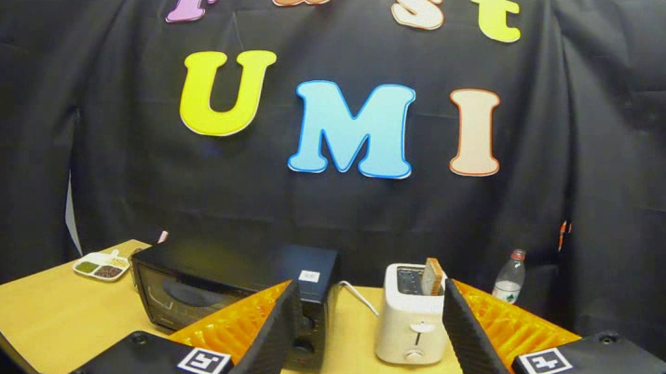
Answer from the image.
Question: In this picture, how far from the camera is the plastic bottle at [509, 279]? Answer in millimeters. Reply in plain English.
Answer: The z-distance from the camera to the plastic bottle at [509, 279] is 510 millimeters.

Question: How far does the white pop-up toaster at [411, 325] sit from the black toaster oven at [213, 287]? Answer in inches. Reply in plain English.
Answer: From the black toaster oven at [213, 287] to the white pop-up toaster at [411, 325] it is 11.9 inches.

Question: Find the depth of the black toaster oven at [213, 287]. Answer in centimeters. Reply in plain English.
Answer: The z-distance from the camera to the black toaster oven at [213, 287] is 39.6 centimeters.

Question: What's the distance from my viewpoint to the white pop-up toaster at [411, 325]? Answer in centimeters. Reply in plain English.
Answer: Seen from the camera, the white pop-up toaster at [411, 325] lies at a depth of 40.9 centimeters.

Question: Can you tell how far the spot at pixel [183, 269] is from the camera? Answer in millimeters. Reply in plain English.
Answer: The range from the camera to the spot at pixel [183, 269] is 414 millimeters.

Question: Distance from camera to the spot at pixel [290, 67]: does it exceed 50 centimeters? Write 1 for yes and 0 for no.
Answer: 1

